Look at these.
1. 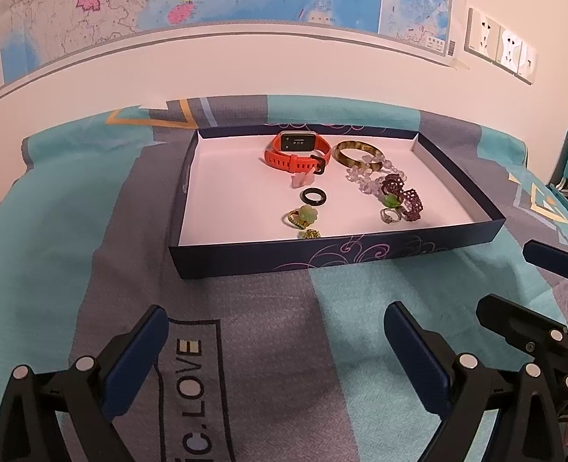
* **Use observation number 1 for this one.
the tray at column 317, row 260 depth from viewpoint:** 18.1cm
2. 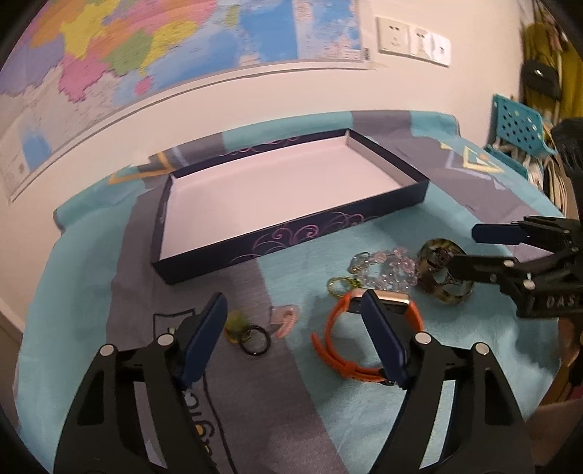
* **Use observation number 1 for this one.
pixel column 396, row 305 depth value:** 10.2cm
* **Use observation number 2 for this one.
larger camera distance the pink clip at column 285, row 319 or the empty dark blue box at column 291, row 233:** the empty dark blue box
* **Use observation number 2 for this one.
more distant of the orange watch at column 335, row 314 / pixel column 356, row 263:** pixel column 356, row 263
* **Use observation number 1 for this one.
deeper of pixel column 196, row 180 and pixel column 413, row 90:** pixel column 413, row 90
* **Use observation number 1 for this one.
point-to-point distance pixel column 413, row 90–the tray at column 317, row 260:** 36.6cm
